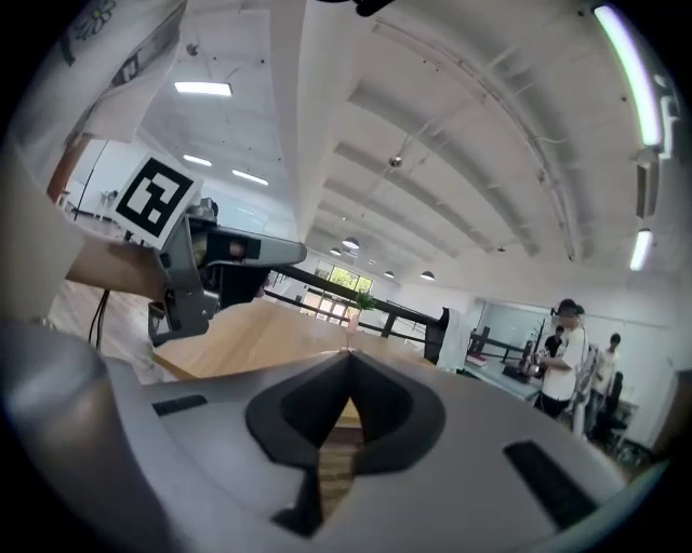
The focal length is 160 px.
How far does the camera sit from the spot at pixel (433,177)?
112.3 inches
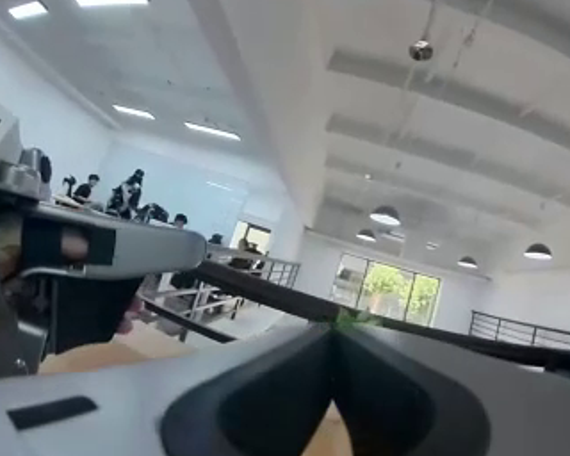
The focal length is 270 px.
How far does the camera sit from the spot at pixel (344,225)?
264.2 inches
